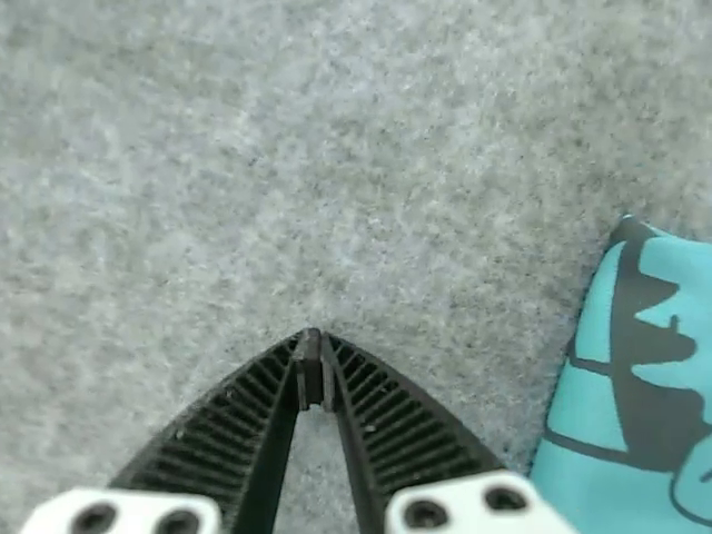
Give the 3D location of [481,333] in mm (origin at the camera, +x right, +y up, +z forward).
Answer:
(36, -19, 135)

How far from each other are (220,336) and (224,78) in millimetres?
65

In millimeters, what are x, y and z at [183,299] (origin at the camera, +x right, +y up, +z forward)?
(-41, -10, 129)

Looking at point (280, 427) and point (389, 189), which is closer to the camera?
point (280, 427)

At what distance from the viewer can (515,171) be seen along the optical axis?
13.4cm

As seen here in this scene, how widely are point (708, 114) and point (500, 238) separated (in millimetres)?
67

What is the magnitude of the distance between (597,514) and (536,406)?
2.8cm

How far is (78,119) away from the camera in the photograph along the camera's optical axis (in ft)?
0.413

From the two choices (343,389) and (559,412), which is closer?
(343,389)

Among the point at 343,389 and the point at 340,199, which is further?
the point at 340,199

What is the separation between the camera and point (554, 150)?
0.441 feet

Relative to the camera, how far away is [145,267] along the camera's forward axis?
0.128 meters

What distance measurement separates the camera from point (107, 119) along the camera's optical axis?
126mm

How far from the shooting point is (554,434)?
0.128 metres

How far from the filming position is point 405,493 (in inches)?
2.87

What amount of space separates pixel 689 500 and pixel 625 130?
3.71 inches

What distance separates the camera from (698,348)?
116 millimetres

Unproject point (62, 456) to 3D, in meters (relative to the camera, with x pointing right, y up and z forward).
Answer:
(-0.071, -0.049, 0.128)

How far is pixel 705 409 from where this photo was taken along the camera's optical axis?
0.382ft

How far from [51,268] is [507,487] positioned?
11.5cm

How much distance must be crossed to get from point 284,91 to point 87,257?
0.065 m
